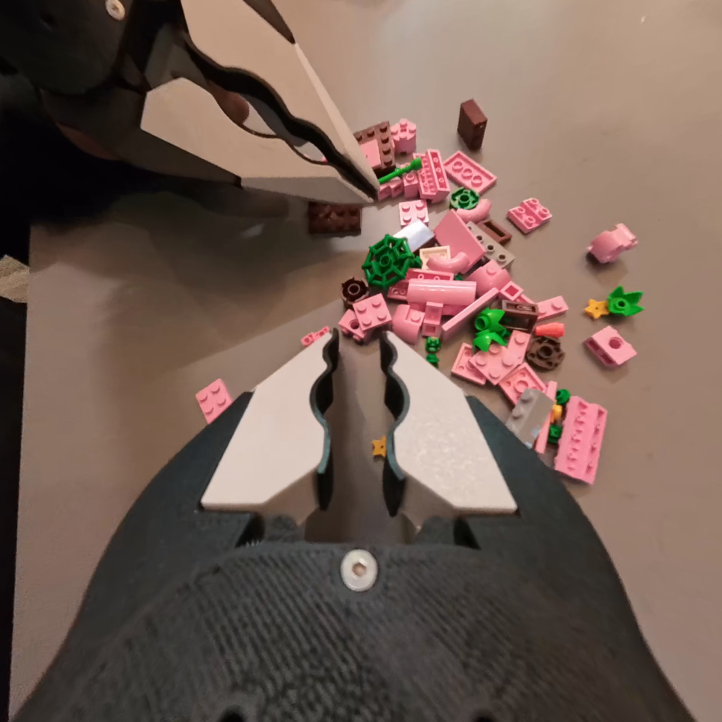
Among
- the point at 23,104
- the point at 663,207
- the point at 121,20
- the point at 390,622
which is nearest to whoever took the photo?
the point at 390,622

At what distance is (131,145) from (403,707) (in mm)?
186

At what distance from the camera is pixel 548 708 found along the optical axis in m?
0.037

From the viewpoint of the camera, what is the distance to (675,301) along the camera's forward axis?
143 millimetres

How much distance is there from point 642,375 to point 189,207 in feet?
0.921

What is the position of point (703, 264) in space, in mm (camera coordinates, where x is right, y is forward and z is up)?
(164, 145, 46)

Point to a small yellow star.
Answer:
[379, 446]

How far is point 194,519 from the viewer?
0.061 m

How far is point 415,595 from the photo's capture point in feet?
0.154

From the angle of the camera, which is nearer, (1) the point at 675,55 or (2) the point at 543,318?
(2) the point at 543,318

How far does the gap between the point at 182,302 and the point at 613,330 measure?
0.759ft

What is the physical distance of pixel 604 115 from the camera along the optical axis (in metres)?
0.180

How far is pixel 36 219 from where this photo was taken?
0.760 ft

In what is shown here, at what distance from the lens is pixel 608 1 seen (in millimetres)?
205

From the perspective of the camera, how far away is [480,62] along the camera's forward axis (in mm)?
208

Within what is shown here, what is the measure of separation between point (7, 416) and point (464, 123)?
325mm

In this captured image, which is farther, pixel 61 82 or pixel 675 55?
pixel 675 55

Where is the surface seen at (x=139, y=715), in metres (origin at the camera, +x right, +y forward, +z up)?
(-0.027, 0.037, -0.043)
